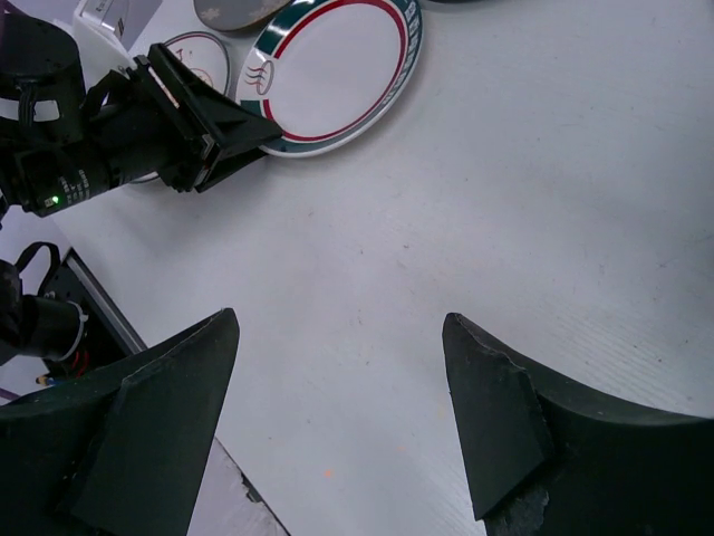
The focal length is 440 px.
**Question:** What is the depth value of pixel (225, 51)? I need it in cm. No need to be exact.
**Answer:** 48 cm

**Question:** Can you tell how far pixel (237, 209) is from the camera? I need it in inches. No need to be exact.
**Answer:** 17 in

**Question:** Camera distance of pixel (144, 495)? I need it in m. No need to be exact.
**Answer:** 0.09 m

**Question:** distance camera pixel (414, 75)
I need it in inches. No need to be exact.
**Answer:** 15 in

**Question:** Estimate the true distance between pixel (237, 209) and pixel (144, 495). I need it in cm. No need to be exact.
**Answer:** 37 cm

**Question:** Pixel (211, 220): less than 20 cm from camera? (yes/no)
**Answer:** No

